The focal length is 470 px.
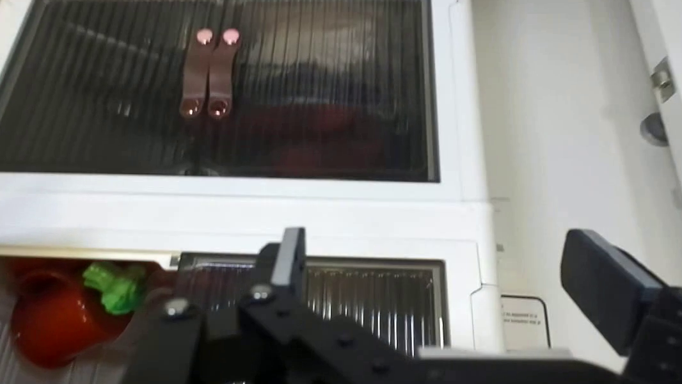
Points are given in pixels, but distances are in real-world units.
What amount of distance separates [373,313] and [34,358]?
394 mm

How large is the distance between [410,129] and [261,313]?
0.301m

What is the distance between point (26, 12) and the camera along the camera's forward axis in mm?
468

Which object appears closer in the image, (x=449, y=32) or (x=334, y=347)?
(x=334, y=347)

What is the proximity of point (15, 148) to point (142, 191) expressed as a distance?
0.431ft

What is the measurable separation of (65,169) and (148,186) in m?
0.078

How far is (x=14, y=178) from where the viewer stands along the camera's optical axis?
1.271 ft

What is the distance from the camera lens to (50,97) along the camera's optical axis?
42.5 cm

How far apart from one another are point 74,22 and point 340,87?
0.276 metres

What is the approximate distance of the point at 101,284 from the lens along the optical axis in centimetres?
47.6

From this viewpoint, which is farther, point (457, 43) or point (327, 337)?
point (457, 43)

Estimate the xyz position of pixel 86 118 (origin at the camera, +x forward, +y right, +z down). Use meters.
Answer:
(0.412, -0.222, -0.064)

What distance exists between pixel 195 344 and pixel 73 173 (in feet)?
1.149

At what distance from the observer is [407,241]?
1.111 ft

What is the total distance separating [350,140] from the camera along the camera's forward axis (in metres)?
0.383

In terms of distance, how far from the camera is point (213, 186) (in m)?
0.368

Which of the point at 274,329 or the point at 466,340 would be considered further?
the point at 466,340

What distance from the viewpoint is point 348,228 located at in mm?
344

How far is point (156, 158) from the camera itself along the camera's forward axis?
1.272 feet

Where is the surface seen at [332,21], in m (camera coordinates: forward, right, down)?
(0.437, -0.008, -0.159)

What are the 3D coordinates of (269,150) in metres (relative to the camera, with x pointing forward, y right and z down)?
(0.385, -0.058, -0.034)
